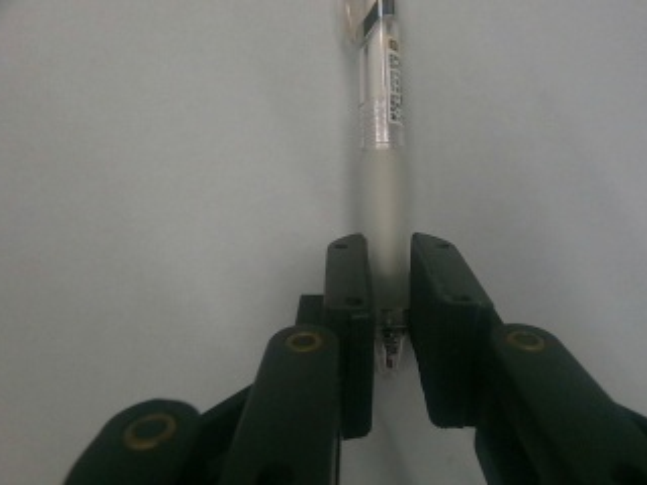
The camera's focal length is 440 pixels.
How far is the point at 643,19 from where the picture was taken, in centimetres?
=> Roughly 12.7 cm
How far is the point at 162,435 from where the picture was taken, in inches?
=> Roughly 2.1 in
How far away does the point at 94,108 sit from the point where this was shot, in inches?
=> Roughly 4.6 in
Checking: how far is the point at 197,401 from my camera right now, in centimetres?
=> Roughly 10.4 cm
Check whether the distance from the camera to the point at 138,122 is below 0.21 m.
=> Yes
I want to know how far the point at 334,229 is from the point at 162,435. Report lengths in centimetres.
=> Roughly 6.8 cm
